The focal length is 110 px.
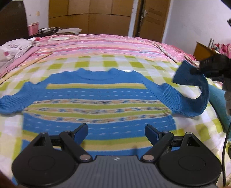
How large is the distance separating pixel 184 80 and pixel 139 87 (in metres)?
0.148

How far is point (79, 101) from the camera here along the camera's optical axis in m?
0.243

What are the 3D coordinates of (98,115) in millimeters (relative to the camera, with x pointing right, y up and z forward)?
(-37, -32, 221)

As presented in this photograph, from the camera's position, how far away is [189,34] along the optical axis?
1632 millimetres

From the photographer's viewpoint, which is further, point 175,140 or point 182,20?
point 182,20

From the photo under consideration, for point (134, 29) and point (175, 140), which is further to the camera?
point (134, 29)

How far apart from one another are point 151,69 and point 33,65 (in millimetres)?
565

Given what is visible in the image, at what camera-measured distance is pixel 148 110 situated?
24.3cm

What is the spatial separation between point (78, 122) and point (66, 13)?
226.2 cm

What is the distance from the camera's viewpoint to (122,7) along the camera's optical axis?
1524mm

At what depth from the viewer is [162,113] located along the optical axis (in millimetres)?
240

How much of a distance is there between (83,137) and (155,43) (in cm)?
113.5

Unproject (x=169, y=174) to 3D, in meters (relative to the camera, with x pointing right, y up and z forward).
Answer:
(0.028, -0.039, 0.042)

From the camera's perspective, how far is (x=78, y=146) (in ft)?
0.233

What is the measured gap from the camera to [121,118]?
0.723 ft

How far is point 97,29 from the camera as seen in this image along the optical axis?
1783 millimetres
